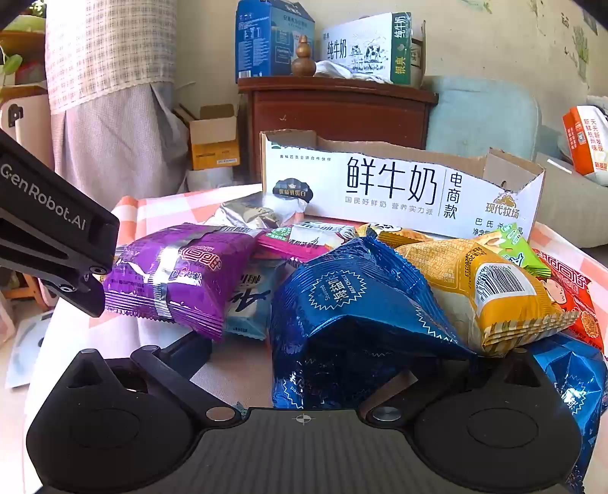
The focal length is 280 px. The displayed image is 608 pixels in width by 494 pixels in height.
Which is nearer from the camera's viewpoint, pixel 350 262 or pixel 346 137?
pixel 350 262

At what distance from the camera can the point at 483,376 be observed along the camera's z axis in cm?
7.0

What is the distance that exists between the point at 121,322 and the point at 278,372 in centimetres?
12.9

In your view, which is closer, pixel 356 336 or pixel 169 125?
pixel 356 336

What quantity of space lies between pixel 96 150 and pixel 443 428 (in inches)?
28.07

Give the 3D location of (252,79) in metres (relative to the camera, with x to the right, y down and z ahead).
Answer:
(-0.106, -0.370, 0.483)

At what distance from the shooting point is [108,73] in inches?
15.72

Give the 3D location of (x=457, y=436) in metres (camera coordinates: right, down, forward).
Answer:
(0.031, 0.036, 0.044)

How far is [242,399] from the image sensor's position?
121 millimetres

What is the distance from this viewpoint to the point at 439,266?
122mm

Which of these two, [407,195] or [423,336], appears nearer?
[423,336]

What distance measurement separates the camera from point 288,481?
0.038 meters

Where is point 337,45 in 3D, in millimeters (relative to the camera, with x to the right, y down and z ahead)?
(95, -641, 653)

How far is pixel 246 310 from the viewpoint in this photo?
0.153 metres

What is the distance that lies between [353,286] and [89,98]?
0.693 metres

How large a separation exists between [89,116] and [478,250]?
0.712 m

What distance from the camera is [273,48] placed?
0.581 m

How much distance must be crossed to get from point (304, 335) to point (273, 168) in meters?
0.229

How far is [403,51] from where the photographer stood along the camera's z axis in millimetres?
483

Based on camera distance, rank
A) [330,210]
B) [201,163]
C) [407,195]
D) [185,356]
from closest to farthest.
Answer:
1. [185,356]
2. [407,195]
3. [330,210]
4. [201,163]

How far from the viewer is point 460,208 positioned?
0.229m

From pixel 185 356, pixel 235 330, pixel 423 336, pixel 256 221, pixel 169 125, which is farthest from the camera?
pixel 169 125

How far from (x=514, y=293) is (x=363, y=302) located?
0.203ft
